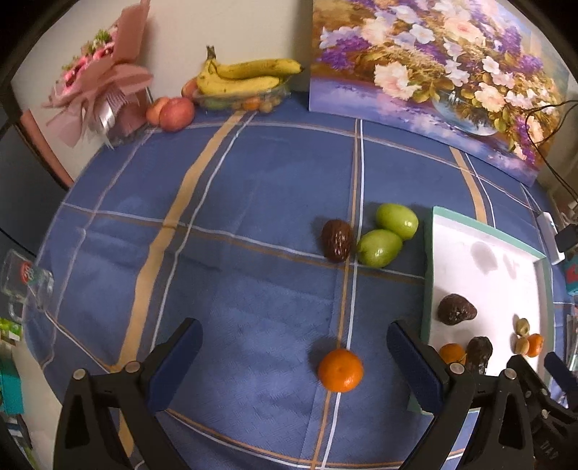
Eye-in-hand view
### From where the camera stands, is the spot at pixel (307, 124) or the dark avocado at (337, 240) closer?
The dark avocado at (337, 240)

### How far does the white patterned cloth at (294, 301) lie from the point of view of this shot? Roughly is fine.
Not in frame

